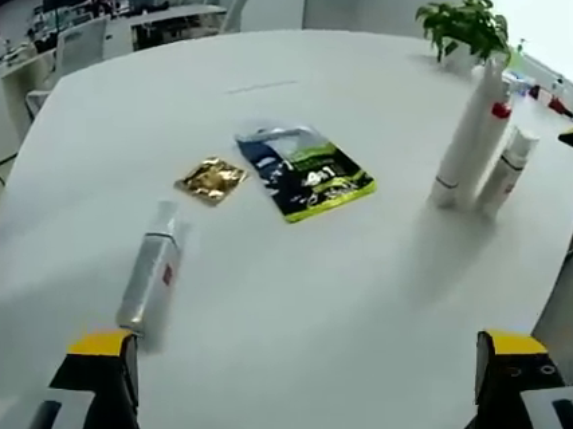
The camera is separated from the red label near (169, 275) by 21.6 centimetres.
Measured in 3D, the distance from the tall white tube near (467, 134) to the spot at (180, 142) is 35.2 centimetres.
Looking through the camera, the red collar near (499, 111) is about 22.9 centimetres away.
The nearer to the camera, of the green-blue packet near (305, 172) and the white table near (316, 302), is the white table.
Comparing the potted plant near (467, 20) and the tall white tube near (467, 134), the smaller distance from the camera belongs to the tall white tube.
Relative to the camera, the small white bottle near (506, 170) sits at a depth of 23.7 centimetres.
